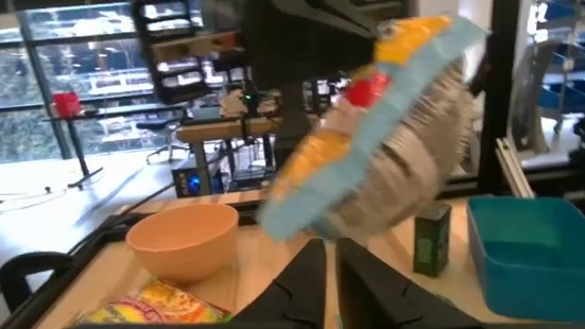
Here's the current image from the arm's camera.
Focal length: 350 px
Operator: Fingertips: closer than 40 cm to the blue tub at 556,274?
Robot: yes
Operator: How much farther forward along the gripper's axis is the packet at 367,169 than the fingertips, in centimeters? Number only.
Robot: 4
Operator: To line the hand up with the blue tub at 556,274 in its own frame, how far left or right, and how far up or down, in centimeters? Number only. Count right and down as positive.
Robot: (23, 12)
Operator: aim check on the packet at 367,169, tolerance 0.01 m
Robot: no
